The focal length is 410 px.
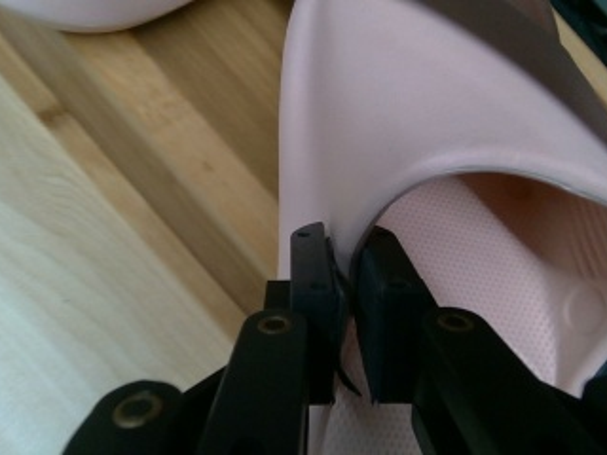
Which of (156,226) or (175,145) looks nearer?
(175,145)

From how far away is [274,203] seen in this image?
0.14 metres

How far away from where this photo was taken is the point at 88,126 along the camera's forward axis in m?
0.32

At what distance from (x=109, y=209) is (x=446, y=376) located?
0.31m

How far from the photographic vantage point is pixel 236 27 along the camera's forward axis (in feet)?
0.55

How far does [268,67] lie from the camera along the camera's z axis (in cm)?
16.7

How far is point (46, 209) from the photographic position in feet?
0.99

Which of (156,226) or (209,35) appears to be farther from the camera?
(156,226)

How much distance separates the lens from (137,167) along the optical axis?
0.32 metres

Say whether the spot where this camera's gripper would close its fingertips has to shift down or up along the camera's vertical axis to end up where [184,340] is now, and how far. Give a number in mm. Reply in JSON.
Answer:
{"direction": "down", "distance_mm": 77}

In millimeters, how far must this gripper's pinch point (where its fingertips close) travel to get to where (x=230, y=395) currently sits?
62

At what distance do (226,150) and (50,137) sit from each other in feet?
0.79

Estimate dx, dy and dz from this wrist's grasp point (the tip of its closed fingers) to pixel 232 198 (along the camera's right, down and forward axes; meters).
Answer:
(-0.034, -0.017, 0.032)

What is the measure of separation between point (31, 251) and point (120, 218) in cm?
6.3

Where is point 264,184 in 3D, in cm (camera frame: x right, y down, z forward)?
(-1.4, -1.5, 14.7)

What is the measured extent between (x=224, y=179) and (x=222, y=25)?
0.07 metres

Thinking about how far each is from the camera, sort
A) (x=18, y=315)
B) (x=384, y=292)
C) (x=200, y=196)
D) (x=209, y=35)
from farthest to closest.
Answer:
1. (x=18, y=315)
2. (x=209, y=35)
3. (x=200, y=196)
4. (x=384, y=292)

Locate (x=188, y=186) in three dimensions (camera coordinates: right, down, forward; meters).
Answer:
(-0.040, -0.014, 0.142)

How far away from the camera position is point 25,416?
0.867 feet

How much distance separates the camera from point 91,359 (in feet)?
0.93

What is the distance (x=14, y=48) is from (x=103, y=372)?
25.9 cm

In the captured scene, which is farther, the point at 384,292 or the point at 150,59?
the point at 150,59

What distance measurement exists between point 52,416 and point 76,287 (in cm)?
8.5

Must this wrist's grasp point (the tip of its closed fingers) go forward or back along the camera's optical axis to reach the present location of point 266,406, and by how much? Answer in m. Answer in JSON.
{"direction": "back", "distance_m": 0.059}

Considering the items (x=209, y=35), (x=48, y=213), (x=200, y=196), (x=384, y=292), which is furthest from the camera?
(x=48, y=213)

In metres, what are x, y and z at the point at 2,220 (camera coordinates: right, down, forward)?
(-0.213, -0.005, 0.291)

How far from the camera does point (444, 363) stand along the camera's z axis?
6.1cm
